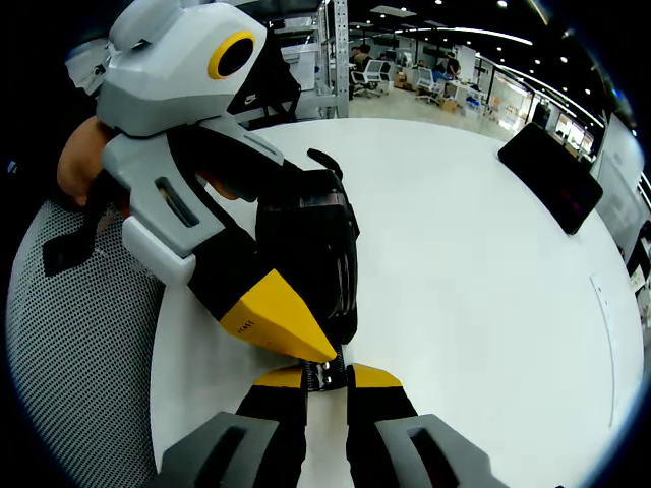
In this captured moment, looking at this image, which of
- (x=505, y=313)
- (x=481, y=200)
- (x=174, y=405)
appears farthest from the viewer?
(x=481, y=200)

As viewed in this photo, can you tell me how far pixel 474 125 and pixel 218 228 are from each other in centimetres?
404.7

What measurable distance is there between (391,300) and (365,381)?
0.270ft

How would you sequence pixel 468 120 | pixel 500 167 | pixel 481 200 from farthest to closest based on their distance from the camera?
pixel 468 120
pixel 500 167
pixel 481 200

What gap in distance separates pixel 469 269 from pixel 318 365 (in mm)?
156

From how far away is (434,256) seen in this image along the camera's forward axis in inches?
6.96

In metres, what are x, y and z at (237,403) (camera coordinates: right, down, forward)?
(-0.061, 0.099, 0.115)

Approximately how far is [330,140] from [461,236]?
0.25 meters

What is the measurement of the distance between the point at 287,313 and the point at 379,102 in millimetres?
3773

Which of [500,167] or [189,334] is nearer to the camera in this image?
[189,334]

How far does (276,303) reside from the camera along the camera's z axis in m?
0.08

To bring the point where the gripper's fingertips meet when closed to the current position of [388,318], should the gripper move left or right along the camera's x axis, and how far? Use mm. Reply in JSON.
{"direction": "right", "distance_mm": 41}

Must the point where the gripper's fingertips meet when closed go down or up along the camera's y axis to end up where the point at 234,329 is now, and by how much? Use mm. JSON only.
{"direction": "up", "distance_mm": 33}

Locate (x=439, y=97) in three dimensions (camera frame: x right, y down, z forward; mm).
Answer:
(2104, -3006, 2734)

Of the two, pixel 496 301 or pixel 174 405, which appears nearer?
pixel 174 405

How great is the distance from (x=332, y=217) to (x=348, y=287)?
0.03 metres

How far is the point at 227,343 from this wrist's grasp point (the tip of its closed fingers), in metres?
0.08

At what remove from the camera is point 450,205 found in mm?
216

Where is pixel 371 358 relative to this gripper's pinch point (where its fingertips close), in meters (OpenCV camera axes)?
(0.027, 0.005, 0.007)

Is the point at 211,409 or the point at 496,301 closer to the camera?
the point at 211,409

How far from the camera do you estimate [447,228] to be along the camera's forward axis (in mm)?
196

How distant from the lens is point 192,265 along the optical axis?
0.220 ft

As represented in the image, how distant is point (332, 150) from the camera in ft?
0.96

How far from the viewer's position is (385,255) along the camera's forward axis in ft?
0.59

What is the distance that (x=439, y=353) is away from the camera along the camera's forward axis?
0.426 feet

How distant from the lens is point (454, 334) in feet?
0.45

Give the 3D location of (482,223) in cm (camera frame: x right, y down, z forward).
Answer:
(18.2, -4.2, 20.1)
